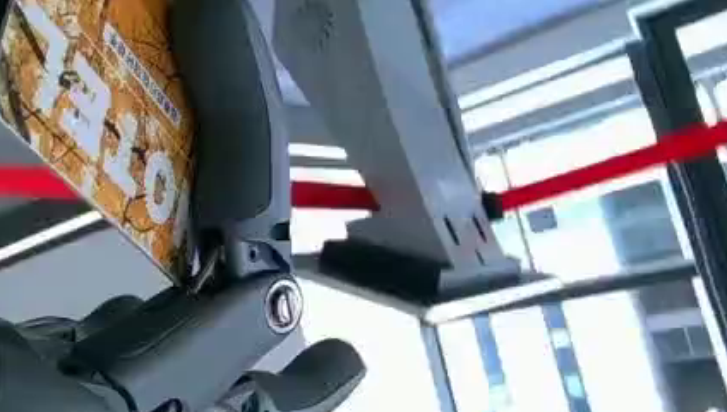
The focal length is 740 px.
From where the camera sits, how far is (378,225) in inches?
48.25

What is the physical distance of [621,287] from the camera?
3.542 metres

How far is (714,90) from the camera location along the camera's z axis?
3.425 m

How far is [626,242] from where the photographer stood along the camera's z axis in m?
3.546

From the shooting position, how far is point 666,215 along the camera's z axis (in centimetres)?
345.8

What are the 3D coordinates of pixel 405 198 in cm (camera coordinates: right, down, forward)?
(6.0, -1.3, 119.8)

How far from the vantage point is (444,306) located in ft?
3.530

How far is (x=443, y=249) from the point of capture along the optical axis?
3.815 feet

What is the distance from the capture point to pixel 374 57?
123.1 centimetres
